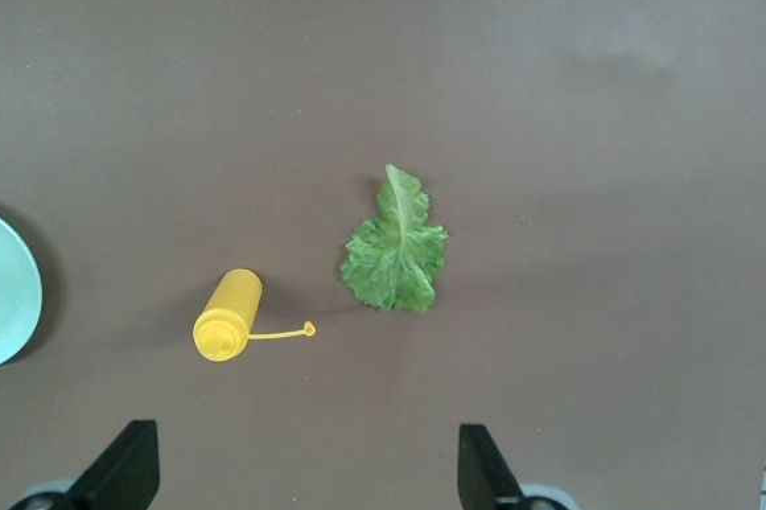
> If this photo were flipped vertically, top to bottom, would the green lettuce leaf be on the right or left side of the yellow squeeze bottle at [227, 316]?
Right
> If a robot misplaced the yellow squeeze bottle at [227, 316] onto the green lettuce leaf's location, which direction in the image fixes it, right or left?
Left
